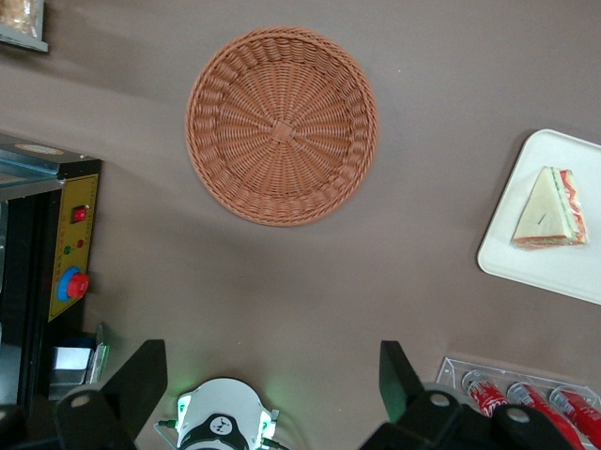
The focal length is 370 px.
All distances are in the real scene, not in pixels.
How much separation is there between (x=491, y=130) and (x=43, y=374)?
0.850 metres

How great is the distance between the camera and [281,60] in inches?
22.30

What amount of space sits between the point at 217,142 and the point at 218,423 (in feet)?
1.528

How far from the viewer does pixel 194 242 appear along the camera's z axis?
0.650 meters

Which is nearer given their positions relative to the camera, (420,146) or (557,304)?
(420,146)

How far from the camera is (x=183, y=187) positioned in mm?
626

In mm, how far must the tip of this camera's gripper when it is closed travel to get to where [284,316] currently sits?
537

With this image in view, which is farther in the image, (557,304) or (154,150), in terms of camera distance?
(557,304)

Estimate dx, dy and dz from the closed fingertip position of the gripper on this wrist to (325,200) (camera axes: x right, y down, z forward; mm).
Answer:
(49, -101, 433)

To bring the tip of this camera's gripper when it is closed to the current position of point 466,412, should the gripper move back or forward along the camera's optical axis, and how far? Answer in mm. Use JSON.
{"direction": "back", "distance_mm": 59}

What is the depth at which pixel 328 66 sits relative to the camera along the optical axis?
0.554m

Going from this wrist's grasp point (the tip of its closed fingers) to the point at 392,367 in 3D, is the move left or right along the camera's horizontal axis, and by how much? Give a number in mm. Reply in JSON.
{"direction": "right", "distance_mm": 43}

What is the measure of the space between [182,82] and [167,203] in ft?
0.663

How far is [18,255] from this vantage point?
51.4 centimetres

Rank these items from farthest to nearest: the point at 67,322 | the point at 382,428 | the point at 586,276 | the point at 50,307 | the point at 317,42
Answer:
the point at 586,276 > the point at 67,322 > the point at 50,307 > the point at 317,42 > the point at 382,428

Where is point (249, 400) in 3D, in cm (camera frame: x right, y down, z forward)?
(-10.1, 32.3, 68.4)

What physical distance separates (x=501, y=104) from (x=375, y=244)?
0.313 metres

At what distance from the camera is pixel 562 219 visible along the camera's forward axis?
56.3 centimetres

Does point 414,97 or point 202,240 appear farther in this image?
point 202,240

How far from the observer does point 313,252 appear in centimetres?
65.8

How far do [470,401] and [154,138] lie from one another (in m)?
0.752

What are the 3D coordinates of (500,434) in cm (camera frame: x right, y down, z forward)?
(5.1, 5.3, 9.3)

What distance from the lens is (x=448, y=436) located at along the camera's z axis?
9.1 cm

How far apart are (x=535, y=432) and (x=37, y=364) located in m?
0.697

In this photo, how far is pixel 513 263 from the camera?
666 millimetres

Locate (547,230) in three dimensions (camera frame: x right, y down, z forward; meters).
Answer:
(0.396, 0.000, 0.587)

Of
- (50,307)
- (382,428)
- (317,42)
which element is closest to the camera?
(382,428)
